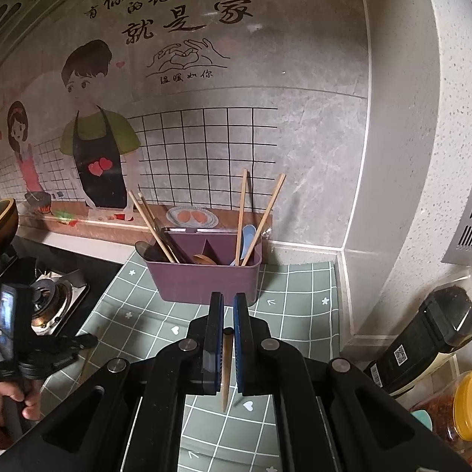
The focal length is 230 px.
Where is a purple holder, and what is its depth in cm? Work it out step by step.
Pixel: (182, 283)
Endpoints: (146, 262), (258, 272)
Size in pixels = √((258 - 146)² + (272 - 262)²) = 112 px
Actual size ≈ 17.6 cm
Distance from the camera = focal length · actual size / size in pixels = 230 · 17.6 / 112 = 36.1 cm
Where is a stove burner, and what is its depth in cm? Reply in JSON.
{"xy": [51, 296], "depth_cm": 37.2}
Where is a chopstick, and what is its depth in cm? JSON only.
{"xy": [251, 247], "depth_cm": 36.7}
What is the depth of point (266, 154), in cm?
35.7
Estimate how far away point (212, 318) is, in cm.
9.5
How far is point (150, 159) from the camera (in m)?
0.415
